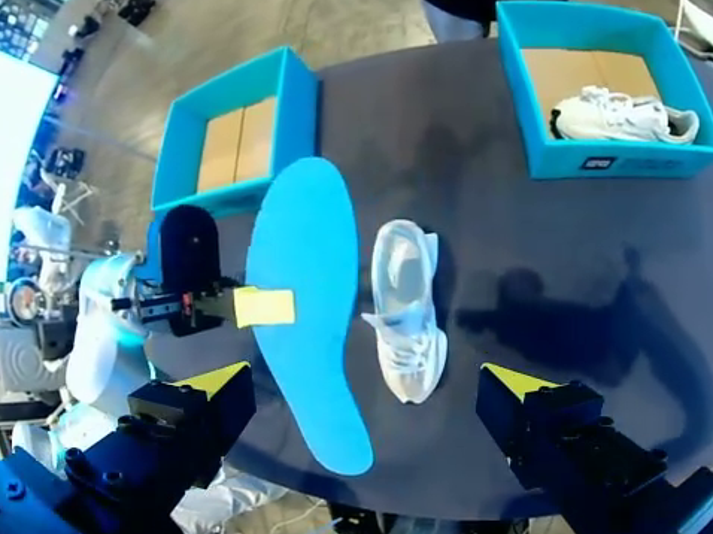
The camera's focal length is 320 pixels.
How far from the camera would you say the insole near (x=309, y=308) is, in centimeters? Approximately 19.9 centimetres.
is the spot at (x=178, y=60) behind the spot at (x=302, y=152) depth-wise
True or false? True
how far away is the spot at (x=251, y=205) from the camera in this shot
Use centimeters. Around 60.6 centimetres.
